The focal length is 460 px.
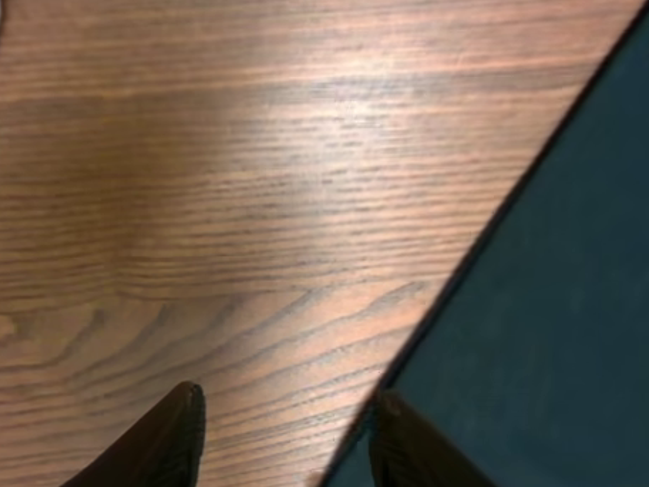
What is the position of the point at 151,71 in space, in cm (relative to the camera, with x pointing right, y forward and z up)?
(-7.0, 18.1, 6.9)

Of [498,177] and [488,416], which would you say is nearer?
[498,177]

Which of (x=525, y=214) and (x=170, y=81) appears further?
(x=525, y=214)

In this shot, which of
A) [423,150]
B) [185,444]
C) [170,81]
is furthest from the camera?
[423,150]

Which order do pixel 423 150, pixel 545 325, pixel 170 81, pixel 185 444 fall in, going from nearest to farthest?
pixel 185 444, pixel 170 81, pixel 423 150, pixel 545 325

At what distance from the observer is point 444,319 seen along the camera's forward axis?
0.23 m

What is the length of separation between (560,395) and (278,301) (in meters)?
0.15

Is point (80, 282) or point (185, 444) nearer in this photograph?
point (185, 444)

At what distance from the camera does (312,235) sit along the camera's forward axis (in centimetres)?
20.6

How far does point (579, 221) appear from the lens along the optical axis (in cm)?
22.4

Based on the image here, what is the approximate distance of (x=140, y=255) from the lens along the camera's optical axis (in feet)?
0.64

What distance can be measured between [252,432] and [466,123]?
175mm

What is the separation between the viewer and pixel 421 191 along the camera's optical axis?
0.687 feet

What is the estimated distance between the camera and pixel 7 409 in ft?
0.66

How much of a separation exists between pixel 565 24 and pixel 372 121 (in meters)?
0.09

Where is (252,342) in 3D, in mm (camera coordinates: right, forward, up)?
(-34, 213, -46)

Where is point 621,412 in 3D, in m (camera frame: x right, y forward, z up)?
(0.154, 0.251, -0.088)

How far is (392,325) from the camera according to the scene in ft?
0.73

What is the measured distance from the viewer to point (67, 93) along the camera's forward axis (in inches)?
6.98

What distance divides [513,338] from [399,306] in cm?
6.1

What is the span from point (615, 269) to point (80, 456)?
27.4 cm

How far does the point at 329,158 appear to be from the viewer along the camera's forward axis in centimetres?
20.0

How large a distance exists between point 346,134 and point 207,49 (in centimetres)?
6.7
